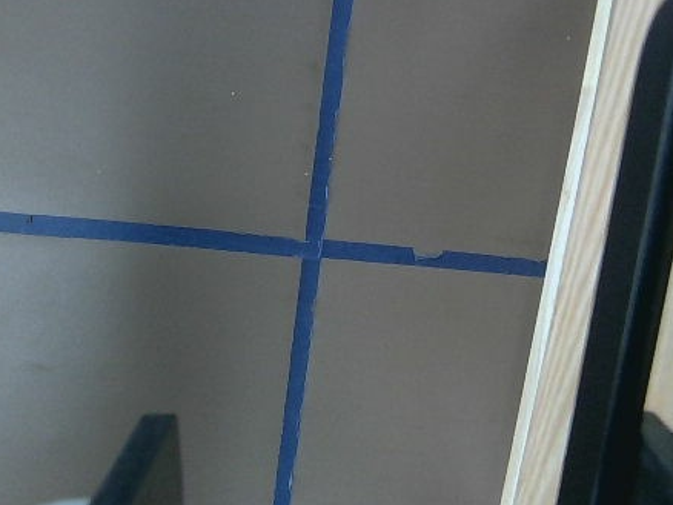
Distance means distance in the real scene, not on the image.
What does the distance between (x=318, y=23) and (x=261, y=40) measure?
0.03 meters

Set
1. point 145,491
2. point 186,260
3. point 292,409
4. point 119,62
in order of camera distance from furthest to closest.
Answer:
point 292,409 → point 186,260 → point 119,62 → point 145,491

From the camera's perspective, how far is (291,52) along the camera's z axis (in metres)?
0.35

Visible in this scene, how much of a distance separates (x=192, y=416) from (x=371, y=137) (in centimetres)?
17.0

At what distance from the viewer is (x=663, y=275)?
11.8cm

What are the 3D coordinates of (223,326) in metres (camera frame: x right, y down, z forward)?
(-0.057, 0.038, 0.366)

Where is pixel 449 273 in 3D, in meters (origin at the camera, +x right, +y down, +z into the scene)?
(0.060, 0.011, 0.379)

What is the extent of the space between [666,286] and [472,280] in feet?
0.87

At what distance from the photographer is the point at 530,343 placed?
39.4 cm

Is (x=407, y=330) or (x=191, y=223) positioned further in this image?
(x=407, y=330)

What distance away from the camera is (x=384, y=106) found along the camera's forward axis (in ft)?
1.17

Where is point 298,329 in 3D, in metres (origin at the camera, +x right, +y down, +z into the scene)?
(-0.020, 0.040, 0.373)

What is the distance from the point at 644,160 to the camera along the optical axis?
0.12 metres

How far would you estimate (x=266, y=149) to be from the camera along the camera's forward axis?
13.90 inches

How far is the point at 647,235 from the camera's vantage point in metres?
0.12

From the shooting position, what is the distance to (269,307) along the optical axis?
368 millimetres

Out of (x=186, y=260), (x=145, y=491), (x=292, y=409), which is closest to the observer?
(x=145, y=491)

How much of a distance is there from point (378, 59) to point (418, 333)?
0.14 meters

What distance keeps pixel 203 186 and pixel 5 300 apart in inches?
4.33

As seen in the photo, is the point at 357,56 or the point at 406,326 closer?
the point at 357,56

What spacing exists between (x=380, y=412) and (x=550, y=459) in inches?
5.57

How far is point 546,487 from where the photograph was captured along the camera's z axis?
0.849 feet

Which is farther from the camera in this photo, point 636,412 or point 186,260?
point 186,260
